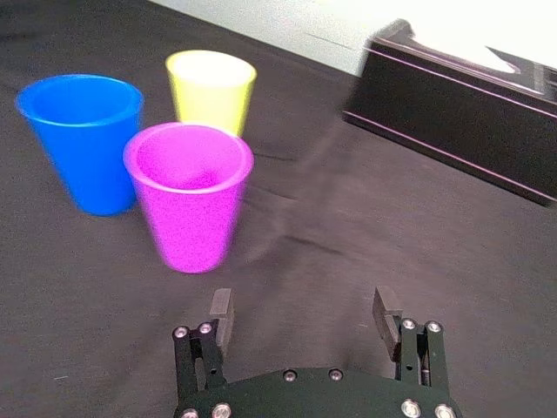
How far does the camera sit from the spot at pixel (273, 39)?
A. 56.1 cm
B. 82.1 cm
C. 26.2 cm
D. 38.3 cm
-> B
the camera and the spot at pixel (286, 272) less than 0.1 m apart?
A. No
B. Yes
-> A
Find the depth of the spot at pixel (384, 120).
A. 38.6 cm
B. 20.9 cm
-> A
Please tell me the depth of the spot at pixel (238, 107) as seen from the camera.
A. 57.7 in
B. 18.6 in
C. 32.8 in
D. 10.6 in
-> D
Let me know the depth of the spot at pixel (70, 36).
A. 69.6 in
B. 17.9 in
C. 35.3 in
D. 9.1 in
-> B
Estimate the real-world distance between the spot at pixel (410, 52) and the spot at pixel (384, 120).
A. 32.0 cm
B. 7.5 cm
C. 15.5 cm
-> B
